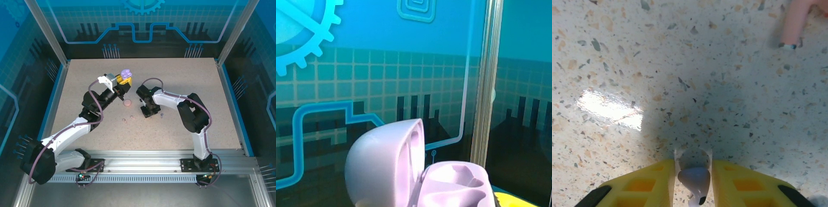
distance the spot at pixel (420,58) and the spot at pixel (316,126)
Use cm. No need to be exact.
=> 29 cm or so.
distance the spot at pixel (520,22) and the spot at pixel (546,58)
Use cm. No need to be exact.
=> 13 cm or so.
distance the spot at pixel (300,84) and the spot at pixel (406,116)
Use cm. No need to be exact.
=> 26 cm or so.
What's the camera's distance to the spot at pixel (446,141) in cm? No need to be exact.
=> Around 82 cm.
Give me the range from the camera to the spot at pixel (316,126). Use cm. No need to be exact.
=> The camera is 57 cm from the spot at pixel (316,126).
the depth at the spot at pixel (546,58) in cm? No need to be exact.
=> About 72 cm.
